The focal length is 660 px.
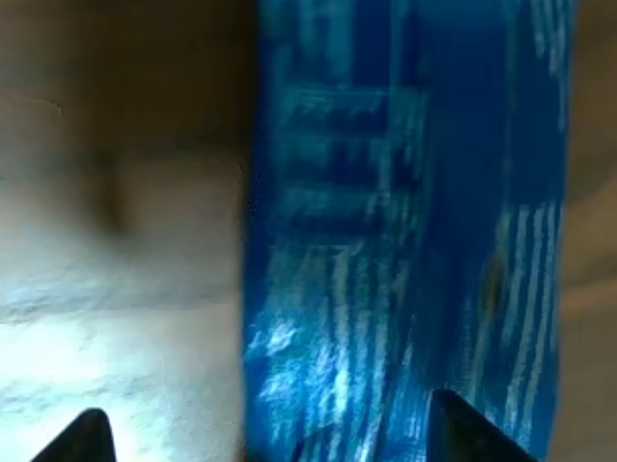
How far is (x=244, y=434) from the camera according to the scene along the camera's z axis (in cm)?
14.3

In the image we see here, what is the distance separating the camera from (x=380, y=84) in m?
0.12

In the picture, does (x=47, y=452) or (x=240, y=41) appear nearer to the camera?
(x=47, y=452)

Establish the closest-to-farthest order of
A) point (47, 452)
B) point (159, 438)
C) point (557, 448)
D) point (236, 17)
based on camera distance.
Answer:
point (47, 452) → point (236, 17) → point (159, 438) → point (557, 448)

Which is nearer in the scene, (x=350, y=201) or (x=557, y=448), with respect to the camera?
(x=350, y=201)

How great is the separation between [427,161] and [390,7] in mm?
29

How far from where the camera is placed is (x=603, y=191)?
151 mm

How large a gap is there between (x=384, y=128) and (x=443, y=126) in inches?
0.44

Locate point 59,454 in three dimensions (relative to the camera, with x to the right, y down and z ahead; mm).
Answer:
(-29, 26, 75)

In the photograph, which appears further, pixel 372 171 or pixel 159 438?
pixel 159 438

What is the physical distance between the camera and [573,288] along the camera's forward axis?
15.7 centimetres

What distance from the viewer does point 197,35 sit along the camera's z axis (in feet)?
0.40

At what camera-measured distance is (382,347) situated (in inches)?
5.18

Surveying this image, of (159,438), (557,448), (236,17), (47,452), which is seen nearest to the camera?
(47,452)

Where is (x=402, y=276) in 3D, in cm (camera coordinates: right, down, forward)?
(1.8, 0.9, 12.9)

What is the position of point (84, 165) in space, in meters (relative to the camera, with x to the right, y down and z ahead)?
(-0.043, -0.013, 0.124)

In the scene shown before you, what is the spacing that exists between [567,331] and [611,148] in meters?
0.04

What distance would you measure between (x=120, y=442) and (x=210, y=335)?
0.105 ft

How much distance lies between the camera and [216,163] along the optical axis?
0.425 ft

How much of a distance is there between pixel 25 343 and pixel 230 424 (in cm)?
4.8

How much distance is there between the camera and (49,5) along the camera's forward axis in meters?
0.11

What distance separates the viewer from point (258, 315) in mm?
132

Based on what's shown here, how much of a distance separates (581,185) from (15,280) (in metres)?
0.12
